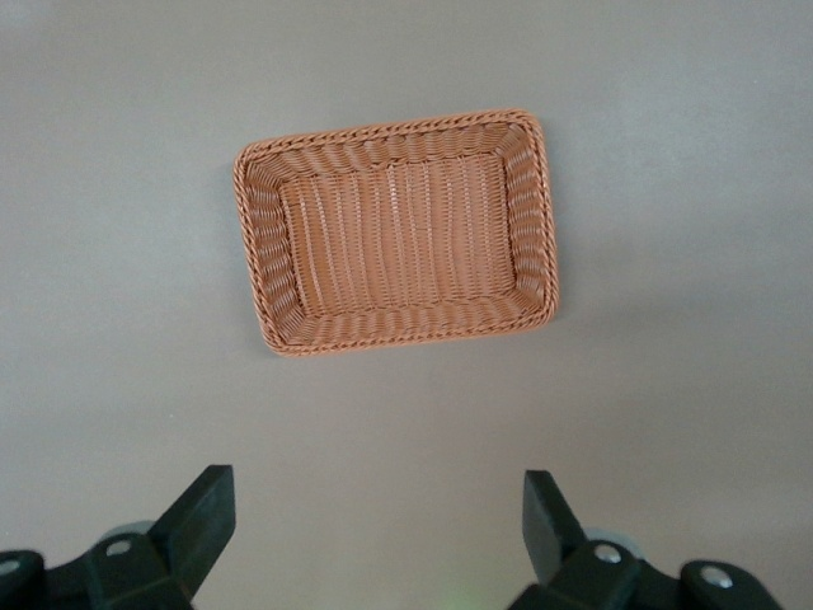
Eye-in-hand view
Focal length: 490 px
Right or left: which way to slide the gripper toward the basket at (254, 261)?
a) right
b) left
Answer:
b
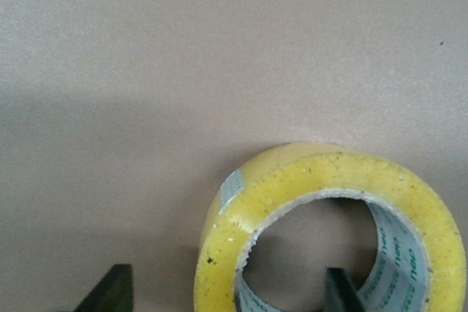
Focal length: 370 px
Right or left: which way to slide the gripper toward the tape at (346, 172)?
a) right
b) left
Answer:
a
